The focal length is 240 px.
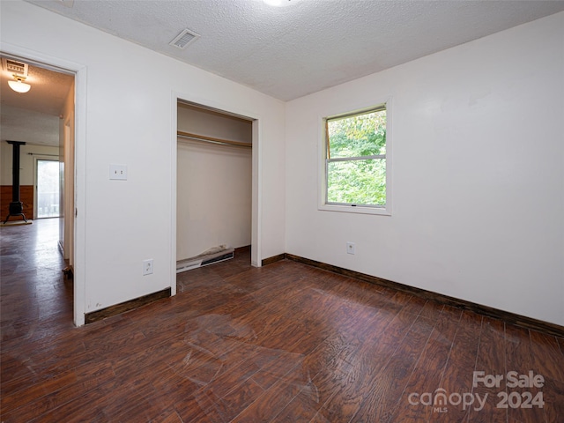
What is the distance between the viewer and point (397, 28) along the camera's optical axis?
2076mm

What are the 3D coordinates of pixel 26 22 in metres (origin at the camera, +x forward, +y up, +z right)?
(1.77, 1.38, -1.86)

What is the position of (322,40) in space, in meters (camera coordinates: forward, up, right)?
(2.25, 1.58, 0.38)

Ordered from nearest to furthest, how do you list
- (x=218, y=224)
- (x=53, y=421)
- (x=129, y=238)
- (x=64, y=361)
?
(x=53, y=421) → (x=64, y=361) → (x=129, y=238) → (x=218, y=224)

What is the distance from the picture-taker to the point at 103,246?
2166 mm

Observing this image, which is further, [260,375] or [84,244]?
[84,244]

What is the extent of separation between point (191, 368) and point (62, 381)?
29.0 inches

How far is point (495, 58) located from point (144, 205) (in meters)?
3.50

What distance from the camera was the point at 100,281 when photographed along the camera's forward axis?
2156mm

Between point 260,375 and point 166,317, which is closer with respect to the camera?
point 260,375

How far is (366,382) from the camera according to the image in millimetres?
1454

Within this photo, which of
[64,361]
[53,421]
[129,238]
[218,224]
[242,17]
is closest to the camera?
[53,421]

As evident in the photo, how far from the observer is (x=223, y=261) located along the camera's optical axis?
3885mm

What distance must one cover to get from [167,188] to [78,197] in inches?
29.0

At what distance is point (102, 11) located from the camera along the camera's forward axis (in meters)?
1.88

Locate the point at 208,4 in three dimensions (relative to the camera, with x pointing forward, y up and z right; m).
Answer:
(1.81, 1.54, -0.55)

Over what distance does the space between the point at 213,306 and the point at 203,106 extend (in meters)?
2.26

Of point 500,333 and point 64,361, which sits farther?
point 500,333

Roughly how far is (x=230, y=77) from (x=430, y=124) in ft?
7.77

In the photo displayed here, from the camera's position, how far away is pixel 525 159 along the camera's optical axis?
79.9 inches

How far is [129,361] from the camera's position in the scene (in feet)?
5.32

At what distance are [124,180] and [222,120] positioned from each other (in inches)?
90.3

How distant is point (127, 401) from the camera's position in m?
1.31
